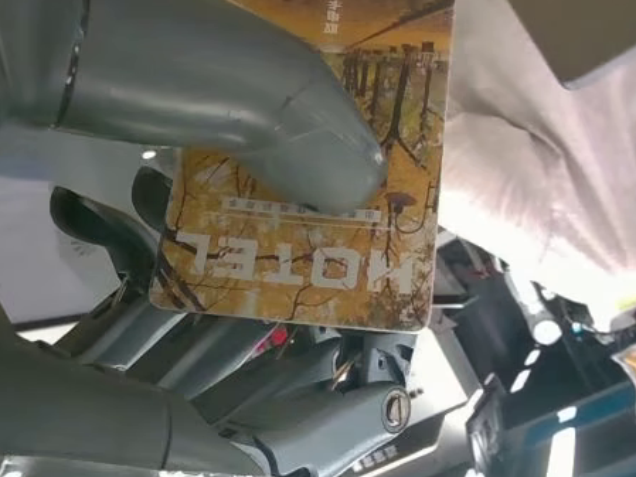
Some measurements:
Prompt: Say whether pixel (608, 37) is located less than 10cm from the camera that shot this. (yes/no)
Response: no

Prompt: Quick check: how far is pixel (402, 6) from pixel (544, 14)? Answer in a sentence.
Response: The distance is about 17cm.

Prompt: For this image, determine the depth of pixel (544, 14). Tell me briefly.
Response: Depth: 27cm.

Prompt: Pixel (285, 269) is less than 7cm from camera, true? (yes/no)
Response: no

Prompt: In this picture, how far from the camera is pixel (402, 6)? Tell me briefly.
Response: Around 13cm.

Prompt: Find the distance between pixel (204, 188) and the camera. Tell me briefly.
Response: 13cm.

